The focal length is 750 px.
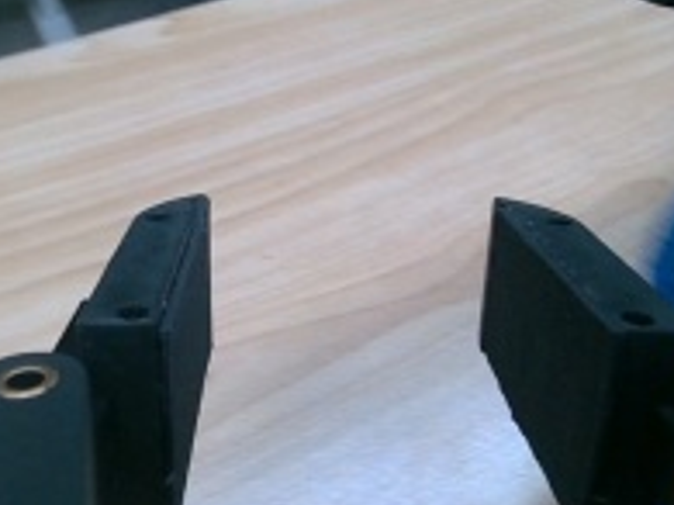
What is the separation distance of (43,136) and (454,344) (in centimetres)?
15.8

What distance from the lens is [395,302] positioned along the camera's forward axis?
8.41 inches

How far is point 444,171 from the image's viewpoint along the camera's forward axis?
0.830ft

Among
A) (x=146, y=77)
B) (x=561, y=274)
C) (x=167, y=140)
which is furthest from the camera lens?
(x=146, y=77)

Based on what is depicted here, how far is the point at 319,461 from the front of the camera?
180 mm

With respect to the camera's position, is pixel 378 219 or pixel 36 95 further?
pixel 36 95

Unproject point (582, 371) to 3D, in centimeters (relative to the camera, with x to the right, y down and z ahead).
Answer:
(2.6, 1.2, 8.2)

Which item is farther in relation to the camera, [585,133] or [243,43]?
[243,43]

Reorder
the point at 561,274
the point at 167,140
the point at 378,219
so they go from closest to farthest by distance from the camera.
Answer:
the point at 561,274 → the point at 378,219 → the point at 167,140

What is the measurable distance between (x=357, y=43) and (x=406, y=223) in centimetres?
10.3

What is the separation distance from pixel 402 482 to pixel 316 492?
2.0 cm

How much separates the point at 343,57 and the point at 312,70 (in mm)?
16

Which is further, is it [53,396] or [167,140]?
[167,140]

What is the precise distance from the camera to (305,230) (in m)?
0.231

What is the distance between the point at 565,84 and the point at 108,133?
0.562 feet

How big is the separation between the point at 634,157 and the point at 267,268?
13.4 cm

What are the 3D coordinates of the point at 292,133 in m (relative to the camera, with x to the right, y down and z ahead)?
(-0.016, -0.042, 0.263)

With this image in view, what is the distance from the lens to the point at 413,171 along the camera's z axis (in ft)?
0.828

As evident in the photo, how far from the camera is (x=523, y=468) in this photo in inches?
7.16

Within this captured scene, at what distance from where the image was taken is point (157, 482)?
0.258ft

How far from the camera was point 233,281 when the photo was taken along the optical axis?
216mm

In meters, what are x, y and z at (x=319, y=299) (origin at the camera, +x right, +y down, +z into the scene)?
(-0.005, 0.013, 0.213)

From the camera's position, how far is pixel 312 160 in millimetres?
254
